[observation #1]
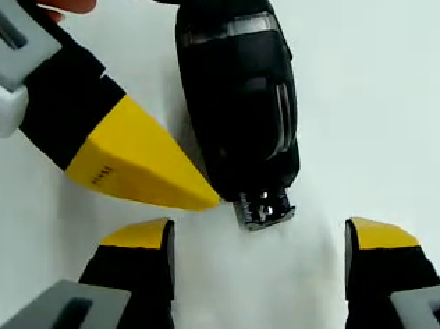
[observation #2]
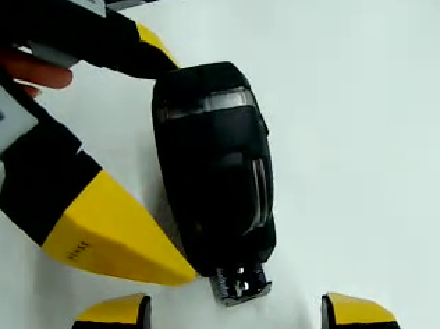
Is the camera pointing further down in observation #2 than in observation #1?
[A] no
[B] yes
A

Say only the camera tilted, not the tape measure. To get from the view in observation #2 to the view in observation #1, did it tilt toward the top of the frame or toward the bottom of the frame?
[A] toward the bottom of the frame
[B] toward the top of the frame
A

